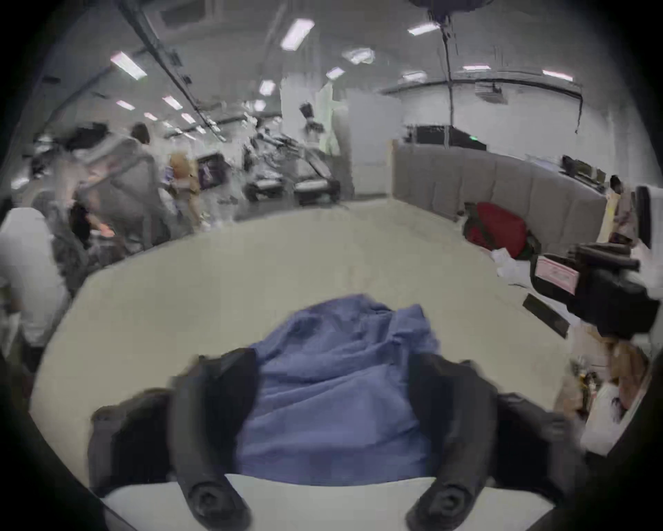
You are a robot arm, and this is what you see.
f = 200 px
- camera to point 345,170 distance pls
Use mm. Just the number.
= 3085
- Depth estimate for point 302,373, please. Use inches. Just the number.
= 8.6
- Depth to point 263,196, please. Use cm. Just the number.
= 317.4
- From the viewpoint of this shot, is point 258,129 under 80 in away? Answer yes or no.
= No.
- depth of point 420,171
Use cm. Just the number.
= 90.7
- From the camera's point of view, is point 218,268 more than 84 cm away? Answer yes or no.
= No.
